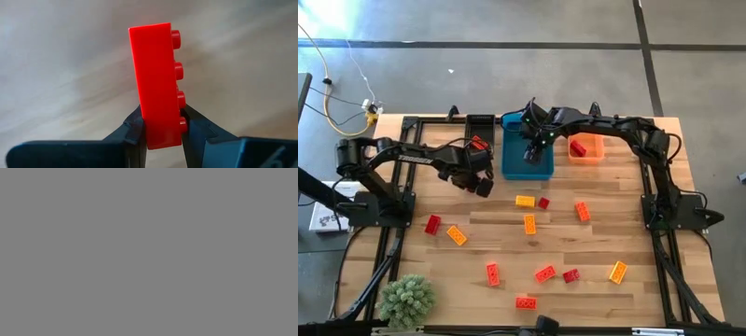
[request] If you measured from the camera, would the surface at (x=148, y=125) or the surface at (x=191, y=93) be closer? Answer in JSON.
[reply] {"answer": "surface at (x=148, y=125)"}
[request] which one closer to camera, the red block @ (x=158, y=84) or the surface at (x=67, y=26)? Answer in JSON.
[reply] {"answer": "red block @ (x=158, y=84)"}
[request] Find the distance between the surface at (x=112, y=34) and the camera. Measure in millimetres. Answer in JSON.
[reply] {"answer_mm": 107}
[request] From this vantage point, how far off is the surface at (x=41, y=99)? Measure in millimetres. Answer in JSON.
[reply] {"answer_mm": 119}
[request] If I'm looking through this camera, how far away is the surface at (x=131, y=106)? Measure in millimetres. Answer in JSON.
[reply] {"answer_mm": 122}
[request] Roughly how far is the surface at (x=67, y=26) from the red block @ (x=158, y=84) in the actual scene? Measure in millimetres. Answer in JSON.
[reply] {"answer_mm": 81}
[request] Tell me the distance from the viewpoint to the surface at (x=20, y=25). Measure in millimetres. Answer in JSON.
[reply] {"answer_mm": 104}
